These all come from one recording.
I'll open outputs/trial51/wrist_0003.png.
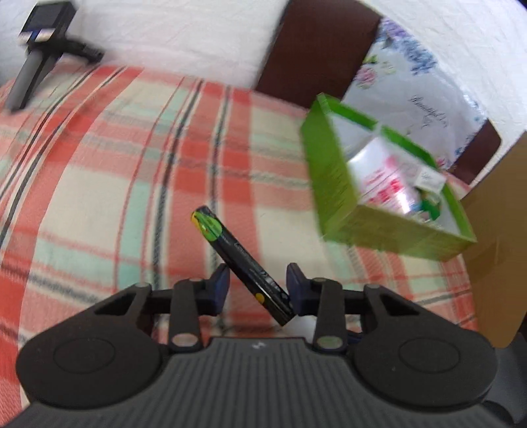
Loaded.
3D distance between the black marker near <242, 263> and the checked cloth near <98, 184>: 16.0cm
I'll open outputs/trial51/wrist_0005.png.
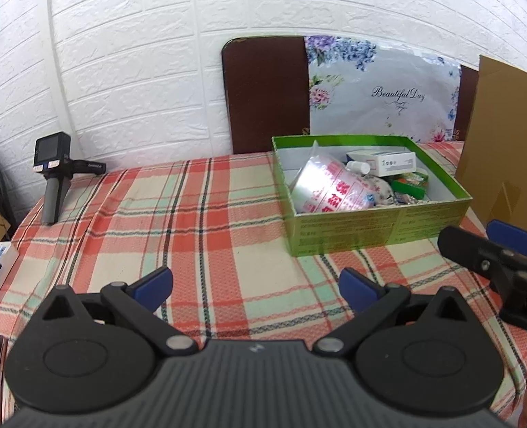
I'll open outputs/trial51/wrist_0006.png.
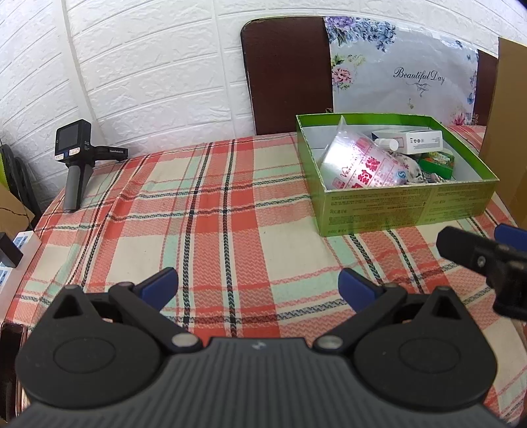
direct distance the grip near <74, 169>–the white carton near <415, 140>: 59.5cm
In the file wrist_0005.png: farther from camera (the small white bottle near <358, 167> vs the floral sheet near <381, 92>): The floral sheet
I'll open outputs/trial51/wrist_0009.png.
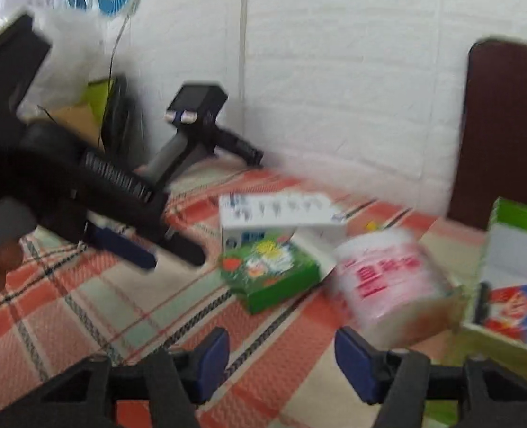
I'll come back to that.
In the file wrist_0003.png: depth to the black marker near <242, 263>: 13.3cm
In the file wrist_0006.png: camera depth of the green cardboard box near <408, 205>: 24.1cm
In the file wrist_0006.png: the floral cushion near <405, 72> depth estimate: 41.3cm
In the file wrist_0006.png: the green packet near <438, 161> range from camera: 29.4cm
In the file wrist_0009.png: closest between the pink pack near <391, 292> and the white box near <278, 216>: The pink pack
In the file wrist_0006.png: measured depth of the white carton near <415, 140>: 28.1cm
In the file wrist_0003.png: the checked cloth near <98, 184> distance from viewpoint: 19.2cm
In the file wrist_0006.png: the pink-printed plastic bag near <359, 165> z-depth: 26.2cm
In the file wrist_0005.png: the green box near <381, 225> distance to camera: 28.5cm
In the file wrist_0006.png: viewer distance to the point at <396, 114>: 36.8cm
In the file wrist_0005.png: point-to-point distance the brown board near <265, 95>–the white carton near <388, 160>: 28.0cm
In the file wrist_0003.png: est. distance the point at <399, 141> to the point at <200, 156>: 34.5cm
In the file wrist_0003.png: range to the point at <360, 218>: 21.5cm
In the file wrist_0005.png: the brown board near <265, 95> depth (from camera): 47.8cm
